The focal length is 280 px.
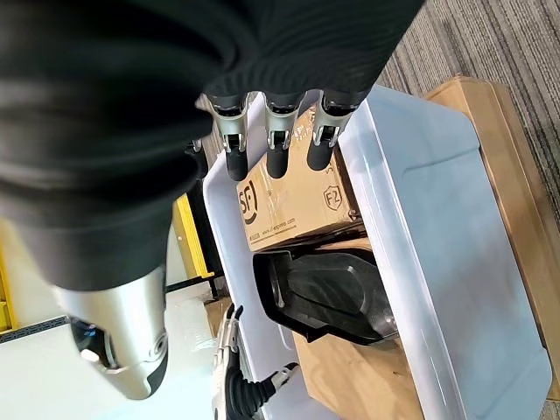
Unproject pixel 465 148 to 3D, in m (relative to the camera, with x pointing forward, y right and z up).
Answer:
(0.354, 0.255, 0.096)

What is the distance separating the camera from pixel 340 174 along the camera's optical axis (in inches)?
11.09

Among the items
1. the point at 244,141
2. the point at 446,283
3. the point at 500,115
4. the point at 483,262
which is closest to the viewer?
the point at 244,141

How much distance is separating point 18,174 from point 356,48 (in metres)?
0.08

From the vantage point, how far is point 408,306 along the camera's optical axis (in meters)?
0.21

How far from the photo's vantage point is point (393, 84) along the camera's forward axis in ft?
2.03

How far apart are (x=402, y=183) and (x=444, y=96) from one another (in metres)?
0.25

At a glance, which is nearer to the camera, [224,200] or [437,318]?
[437,318]

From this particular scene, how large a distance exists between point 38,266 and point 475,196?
42.5 cm

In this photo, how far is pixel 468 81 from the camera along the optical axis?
1.279ft

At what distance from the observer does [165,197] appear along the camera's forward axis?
63 millimetres

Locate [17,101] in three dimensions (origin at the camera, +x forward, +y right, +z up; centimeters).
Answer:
(4.4, -4.0, 1.9)

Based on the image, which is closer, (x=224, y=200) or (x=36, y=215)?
(x=36, y=215)

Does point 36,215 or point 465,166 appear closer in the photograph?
point 36,215

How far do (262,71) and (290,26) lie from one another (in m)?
0.01

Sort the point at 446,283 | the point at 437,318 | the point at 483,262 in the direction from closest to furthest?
1. the point at 437,318
2. the point at 446,283
3. the point at 483,262

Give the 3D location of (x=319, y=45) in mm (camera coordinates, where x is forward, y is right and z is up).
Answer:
(66, 13, 42)

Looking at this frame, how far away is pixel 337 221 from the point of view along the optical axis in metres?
0.30

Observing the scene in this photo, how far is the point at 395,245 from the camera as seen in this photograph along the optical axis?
8.21 inches

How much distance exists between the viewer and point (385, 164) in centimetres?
20.8

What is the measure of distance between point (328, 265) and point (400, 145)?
193mm

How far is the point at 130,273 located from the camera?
0.07 m

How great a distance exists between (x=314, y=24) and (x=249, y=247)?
46.2cm
